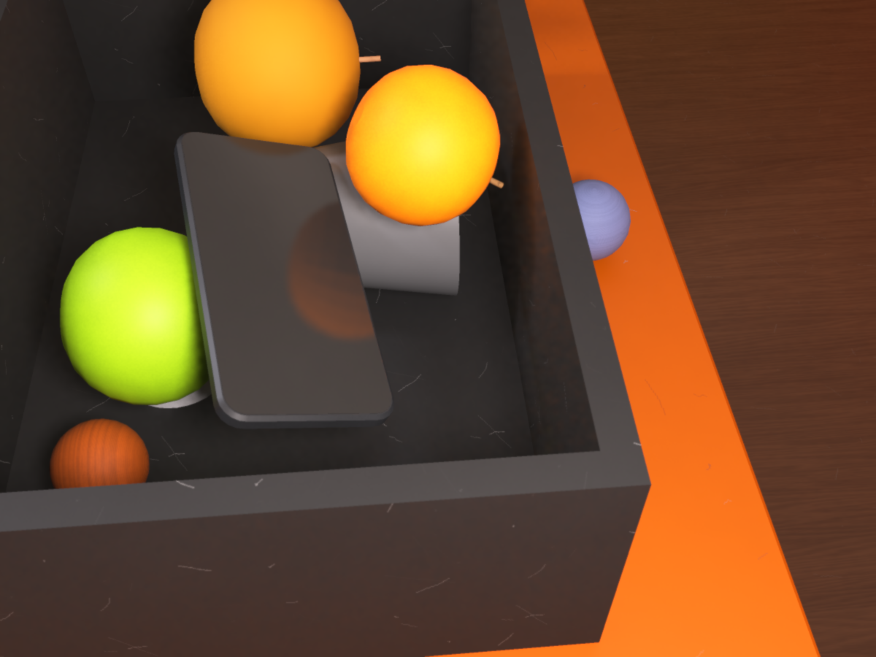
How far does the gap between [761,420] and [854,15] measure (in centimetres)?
113.2

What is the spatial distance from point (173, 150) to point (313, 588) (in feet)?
1.093

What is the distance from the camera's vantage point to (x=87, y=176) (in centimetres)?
56.1

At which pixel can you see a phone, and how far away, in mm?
[278, 287], 386 mm

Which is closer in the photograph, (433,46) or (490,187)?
(490,187)

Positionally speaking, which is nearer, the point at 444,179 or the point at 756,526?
the point at 444,179

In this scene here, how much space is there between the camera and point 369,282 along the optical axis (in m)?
0.468

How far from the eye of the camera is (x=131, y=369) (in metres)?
0.387

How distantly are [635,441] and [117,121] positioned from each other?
41.8 centimetres

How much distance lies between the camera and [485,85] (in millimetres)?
537

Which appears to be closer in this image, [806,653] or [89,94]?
[806,653]

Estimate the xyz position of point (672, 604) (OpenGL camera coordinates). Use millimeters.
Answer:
(96, -113, -400)

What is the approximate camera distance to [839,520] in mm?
1301

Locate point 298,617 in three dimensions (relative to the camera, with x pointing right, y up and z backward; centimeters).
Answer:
(-5.0, -10.2, -34.6)

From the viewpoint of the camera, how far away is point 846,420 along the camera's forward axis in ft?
4.612

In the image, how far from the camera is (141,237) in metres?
0.398

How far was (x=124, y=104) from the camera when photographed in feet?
1.984

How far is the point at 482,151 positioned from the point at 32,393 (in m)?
0.244
